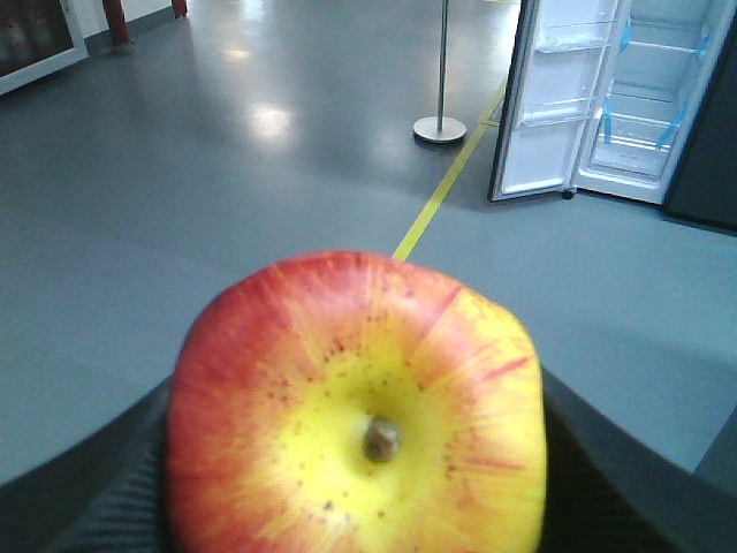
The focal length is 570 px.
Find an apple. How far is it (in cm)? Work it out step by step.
Pixel: (358, 393)
Edges: (169, 402), (542, 402)
Apparent size = 542 − 169 = 373 px
True size ≈ 6.0 cm
Depth = focal length × true size / apparent size = 570 × 6.0 / 373 = 9.2 cm
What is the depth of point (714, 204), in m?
2.210
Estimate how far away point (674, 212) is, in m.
2.299
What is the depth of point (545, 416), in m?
0.095
